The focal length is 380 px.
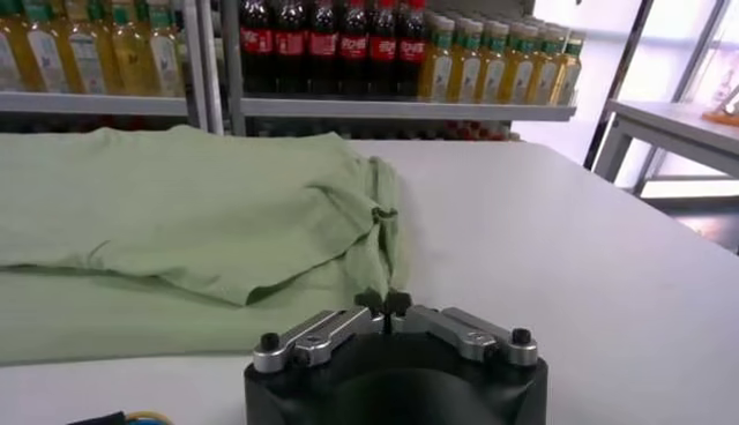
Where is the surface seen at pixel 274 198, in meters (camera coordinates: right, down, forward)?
(-0.080, -0.015, 0.307)

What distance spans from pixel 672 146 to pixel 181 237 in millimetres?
912

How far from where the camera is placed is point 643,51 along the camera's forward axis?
1.755 m

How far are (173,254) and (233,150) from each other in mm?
189

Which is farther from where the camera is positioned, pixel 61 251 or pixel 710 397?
pixel 61 251

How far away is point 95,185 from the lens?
1.093 ft

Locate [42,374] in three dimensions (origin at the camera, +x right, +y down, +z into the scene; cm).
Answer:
(-14.9, 7.1, 17.1)

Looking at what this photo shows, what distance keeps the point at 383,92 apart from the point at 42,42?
702 mm

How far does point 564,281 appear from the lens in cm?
26.6

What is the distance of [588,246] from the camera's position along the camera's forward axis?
0.307 meters

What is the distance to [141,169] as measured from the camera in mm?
364

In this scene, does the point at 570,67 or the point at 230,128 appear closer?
the point at 230,128

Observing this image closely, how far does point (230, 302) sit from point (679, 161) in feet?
8.757

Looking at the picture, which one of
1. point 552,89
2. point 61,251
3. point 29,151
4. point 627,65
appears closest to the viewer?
point 61,251

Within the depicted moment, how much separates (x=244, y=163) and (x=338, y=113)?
0.563 m

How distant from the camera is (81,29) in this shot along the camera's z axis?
0.748 m

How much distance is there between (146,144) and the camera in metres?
0.402

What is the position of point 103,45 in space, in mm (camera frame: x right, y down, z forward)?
(-552, -350, 773)

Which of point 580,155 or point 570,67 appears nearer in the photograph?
point 570,67

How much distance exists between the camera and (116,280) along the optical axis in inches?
9.04

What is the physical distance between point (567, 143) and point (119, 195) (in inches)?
74.25

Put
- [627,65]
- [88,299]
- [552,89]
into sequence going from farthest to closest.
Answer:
[552,89]
[627,65]
[88,299]

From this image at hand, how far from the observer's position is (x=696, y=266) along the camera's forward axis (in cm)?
29.6
